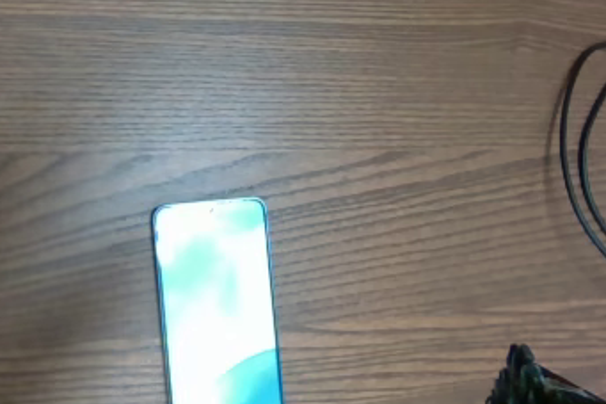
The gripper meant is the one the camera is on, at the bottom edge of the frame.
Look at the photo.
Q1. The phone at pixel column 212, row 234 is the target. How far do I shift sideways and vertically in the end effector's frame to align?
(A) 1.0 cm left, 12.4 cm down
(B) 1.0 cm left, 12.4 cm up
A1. A

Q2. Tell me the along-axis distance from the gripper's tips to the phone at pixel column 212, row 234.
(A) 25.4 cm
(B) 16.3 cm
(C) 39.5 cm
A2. A

